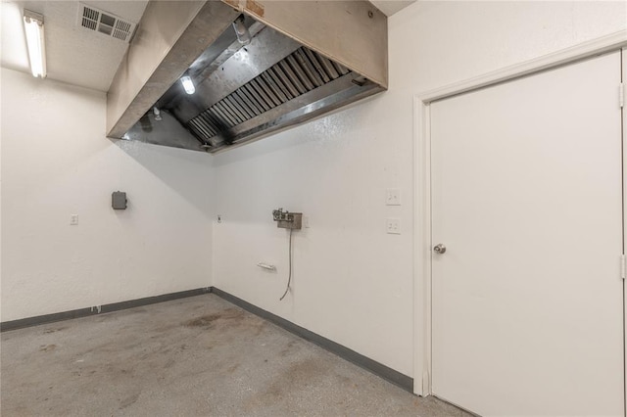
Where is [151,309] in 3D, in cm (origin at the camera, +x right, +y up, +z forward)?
(-203, -127, 356)

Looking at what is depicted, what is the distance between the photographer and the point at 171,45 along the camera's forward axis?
1.64m

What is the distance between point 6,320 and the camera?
9.56ft

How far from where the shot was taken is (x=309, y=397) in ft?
6.09

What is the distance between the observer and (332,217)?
2494 mm

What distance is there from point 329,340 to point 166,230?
9.06 feet

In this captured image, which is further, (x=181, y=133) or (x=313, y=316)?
(x=181, y=133)

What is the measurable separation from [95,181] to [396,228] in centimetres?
355

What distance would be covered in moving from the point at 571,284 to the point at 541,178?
0.54m

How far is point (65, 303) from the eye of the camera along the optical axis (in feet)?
10.6

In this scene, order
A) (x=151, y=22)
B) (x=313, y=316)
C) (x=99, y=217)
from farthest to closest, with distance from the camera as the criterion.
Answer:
(x=99, y=217) > (x=313, y=316) > (x=151, y=22)

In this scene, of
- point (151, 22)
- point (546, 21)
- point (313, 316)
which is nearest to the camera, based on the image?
point (546, 21)

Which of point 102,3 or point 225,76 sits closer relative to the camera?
point 102,3

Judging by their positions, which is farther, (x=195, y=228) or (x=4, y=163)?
(x=195, y=228)

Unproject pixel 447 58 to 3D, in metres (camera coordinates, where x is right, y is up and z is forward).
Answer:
(0.85, 0.95, 1.80)

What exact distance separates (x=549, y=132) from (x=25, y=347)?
4288mm

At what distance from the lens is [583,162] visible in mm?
1368

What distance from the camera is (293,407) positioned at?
1.77 metres

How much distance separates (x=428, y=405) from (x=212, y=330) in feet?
6.93

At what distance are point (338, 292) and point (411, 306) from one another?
68 cm

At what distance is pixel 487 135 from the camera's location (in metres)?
1.66

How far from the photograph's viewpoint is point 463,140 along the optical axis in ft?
5.75

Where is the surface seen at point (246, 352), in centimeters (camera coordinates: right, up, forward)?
(-58, -125, 246)
